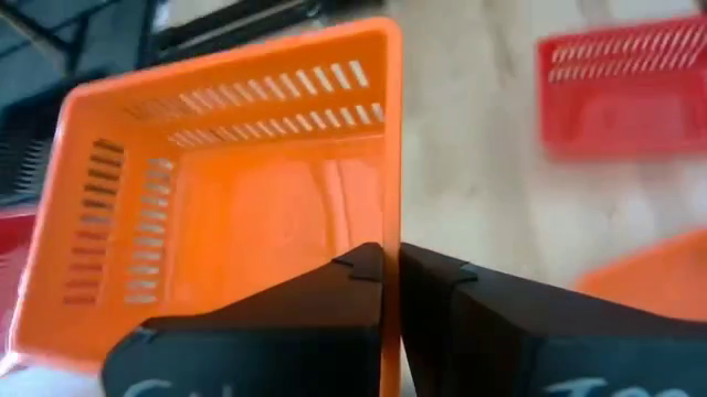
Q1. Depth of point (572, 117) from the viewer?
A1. 13.4 inches.

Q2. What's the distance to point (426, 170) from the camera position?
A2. 15.1 inches.

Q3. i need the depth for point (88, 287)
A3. 6.6 inches.

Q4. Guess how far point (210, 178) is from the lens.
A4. 7.9 inches.

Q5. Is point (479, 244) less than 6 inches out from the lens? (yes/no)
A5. No.

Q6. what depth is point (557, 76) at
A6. 13.7 inches.

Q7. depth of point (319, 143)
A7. 7.4 inches.

